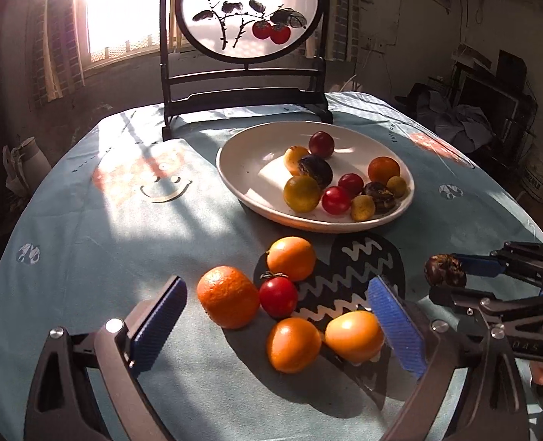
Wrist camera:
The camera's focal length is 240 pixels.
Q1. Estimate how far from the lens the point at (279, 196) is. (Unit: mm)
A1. Somewhere near 272mm.

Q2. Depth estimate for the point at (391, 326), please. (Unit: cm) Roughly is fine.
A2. Somewhere near 8cm.

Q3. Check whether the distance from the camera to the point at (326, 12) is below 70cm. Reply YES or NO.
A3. YES

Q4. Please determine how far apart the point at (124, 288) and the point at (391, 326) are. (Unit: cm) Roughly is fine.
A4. Around 21cm, point to point.

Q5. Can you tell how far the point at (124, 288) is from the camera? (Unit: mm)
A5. Roughly 176mm from the viewpoint.

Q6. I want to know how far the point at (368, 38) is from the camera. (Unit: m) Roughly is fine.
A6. Roughly 0.91m from the viewpoint.

